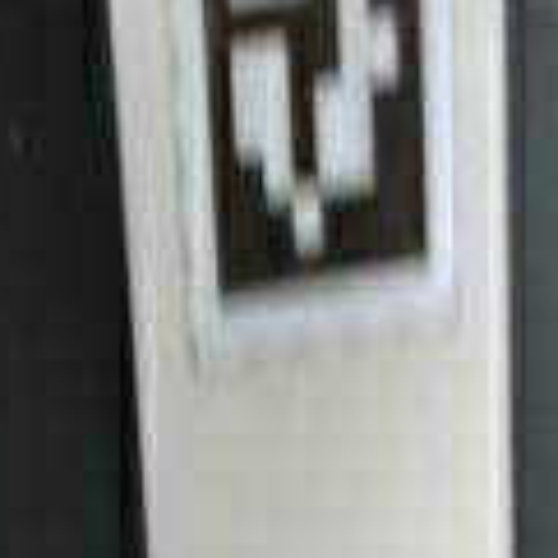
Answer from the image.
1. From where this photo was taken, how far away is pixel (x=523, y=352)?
10.6 cm
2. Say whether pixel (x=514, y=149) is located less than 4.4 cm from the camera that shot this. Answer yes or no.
no
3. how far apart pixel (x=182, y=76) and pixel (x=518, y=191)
5.7 cm
